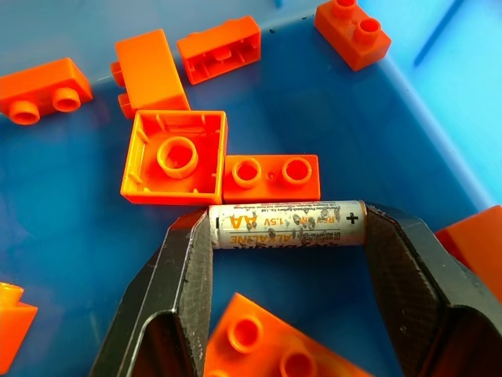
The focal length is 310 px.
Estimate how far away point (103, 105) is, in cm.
12.0
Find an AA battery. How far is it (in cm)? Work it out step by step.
Location: (289, 225)
Opposite edges: (210, 226), (363, 222)
Size in pixels = √((363 - 210)² + (226 - 222)²) = 153 px
Physical size ≈ 4.7 cm
Depth = focal length × physical size / size in pixels = 310 × 4.7 / 153 = 9.5 cm
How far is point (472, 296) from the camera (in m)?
0.058
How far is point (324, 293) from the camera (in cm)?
9.6
